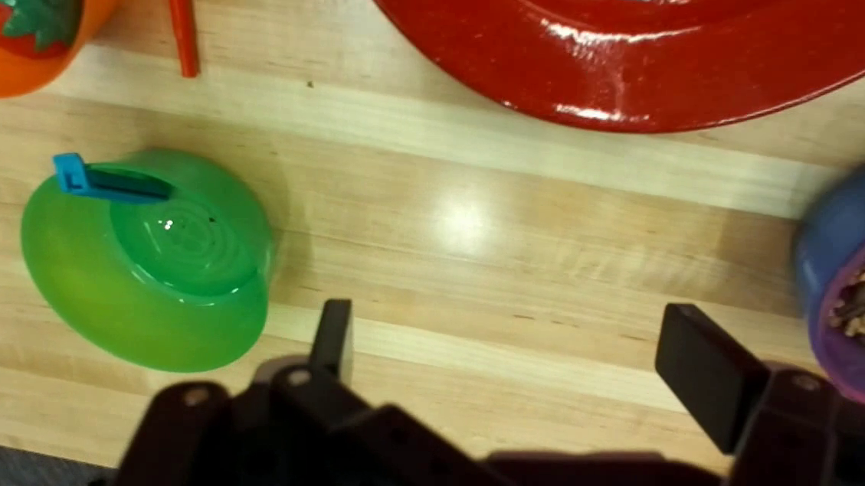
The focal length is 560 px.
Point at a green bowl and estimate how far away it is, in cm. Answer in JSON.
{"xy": [136, 315], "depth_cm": 31.5}
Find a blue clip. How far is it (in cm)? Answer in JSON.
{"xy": [106, 185], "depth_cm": 24.5}
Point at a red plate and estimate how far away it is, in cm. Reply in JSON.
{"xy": [626, 93], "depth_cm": 21.7}
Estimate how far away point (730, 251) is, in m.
0.272
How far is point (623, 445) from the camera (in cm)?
35.9
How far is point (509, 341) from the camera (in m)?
0.324
